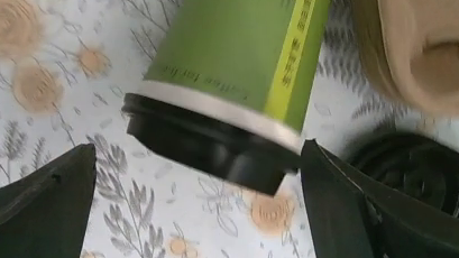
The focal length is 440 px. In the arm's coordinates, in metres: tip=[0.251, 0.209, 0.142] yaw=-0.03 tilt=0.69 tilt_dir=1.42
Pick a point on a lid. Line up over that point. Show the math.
Lid: at (187, 137)
Spot straight below the gripper: (192, 134)
Offset right in the image ≈ -0.002 m
Offset up in the image ≈ -0.002 m
Image right, in the arm's axes = (cos(yaw), sin(yaw)) = (cos(-0.03), sin(-0.03)) = (1.000, -0.030)
Image up, in the arm's axes = (-sin(yaw), cos(yaw)) = (0.030, 1.000)
Move = offset right × image right + offset up × image up = -0.002 × (1.000, -0.030) + (-0.002) × (0.030, 1.000) = (-0.002, -0.002) m
Target = tip + move = (0.251, 0.209) + (-0.002, -0.002) = (0.249, 0.207) m
Distance to move = √((-0.002)² + (-0.002)²) = 0.003 m
Already lined up (within 0.02 m)? 0.003 < 0.02, so yes
